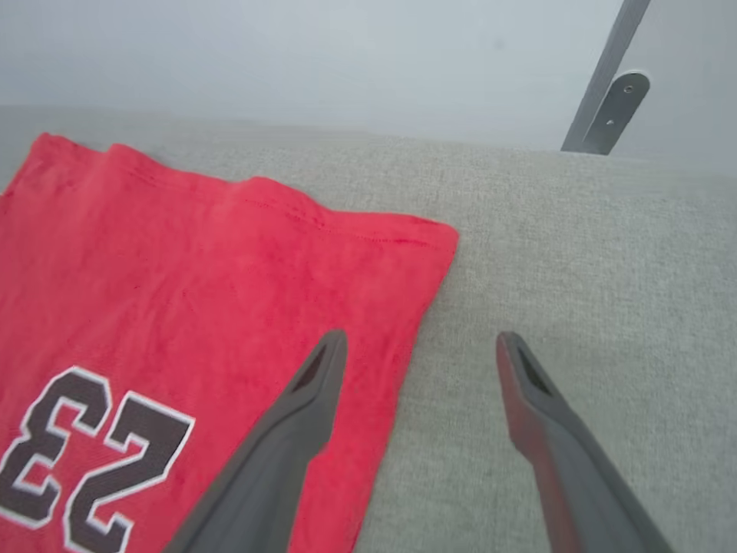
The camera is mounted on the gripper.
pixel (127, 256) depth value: 26 cm
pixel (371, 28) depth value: 36 cm
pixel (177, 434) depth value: 21 cm
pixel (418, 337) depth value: 22 cm
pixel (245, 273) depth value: 24 cm
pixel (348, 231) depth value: 25 cm
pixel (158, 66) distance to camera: 45 cm
